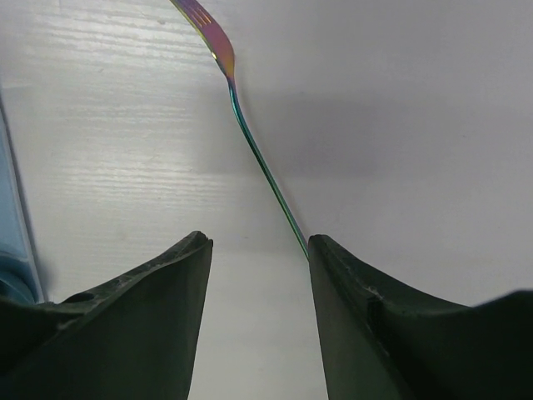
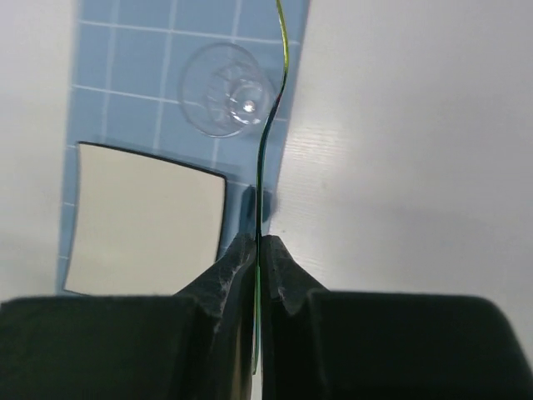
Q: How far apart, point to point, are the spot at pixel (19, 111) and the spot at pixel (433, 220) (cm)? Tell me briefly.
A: It's about 56.6 cm.
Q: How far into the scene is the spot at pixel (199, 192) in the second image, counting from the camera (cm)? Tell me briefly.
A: Around 38.7 cm.
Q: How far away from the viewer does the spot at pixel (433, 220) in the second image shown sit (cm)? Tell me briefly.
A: The spot at pixel (433, 220) in the second image shown sits about 34.2 cm away.
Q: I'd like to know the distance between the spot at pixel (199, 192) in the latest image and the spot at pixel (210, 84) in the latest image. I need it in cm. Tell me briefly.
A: About 12.8 cm apart.
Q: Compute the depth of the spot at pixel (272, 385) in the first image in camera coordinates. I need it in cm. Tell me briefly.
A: 27.1 cm or so.
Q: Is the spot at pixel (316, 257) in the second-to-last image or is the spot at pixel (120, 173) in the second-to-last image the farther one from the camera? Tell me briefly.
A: Probably the spot at pixel (120, 173) in the second-to-last image.
